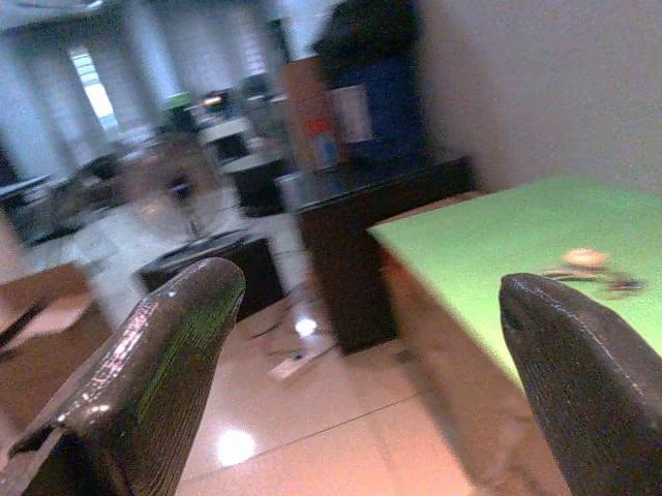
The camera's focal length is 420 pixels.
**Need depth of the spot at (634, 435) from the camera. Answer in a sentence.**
Along the camera's viewing axis, the spot at (634, 435) is 6.1 cm out.

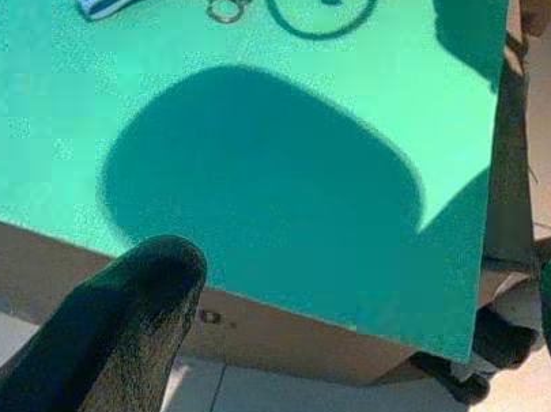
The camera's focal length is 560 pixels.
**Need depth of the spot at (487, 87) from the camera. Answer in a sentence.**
Along the camera's viewing axis, the spot at (487, 87) is 36.0 cm out.

